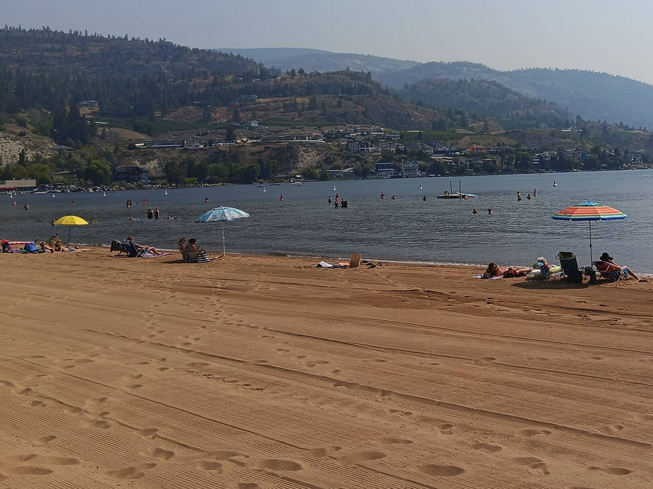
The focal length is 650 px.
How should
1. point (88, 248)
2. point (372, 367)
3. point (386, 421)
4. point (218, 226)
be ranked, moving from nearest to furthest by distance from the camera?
point (386, 421) → point (372, 367) → point (88, 248) → point (218, 226)

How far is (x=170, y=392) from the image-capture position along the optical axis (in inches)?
320

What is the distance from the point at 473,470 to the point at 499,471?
22 centimetres

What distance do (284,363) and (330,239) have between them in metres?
29.9

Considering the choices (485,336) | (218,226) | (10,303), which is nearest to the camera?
(485,336)

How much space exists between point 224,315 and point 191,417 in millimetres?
6258

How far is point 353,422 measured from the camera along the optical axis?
273 inches

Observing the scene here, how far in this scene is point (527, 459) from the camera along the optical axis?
5846 millimetres

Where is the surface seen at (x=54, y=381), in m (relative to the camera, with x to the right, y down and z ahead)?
(-3.58, 1.81, 8.72)

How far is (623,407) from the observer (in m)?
7.11

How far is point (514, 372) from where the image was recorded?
8.61 m

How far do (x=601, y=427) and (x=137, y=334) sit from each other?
801cm

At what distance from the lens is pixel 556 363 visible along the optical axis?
9044 millimetres

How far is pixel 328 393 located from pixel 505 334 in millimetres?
4338

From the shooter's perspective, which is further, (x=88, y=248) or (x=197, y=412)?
(x=88, y=248)

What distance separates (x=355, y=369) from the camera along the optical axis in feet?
29.6

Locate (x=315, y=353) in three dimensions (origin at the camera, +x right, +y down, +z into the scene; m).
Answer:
(-0.16, 1.68, 9.95)

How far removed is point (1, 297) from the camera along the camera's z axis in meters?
16.4

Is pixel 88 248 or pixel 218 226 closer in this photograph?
pixel 88 248

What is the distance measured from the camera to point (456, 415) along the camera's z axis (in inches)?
277

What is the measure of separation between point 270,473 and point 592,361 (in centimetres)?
547

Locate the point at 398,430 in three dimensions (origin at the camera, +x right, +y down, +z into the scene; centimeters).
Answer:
(75, 192, 663)

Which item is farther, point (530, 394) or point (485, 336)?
point (485, 336)
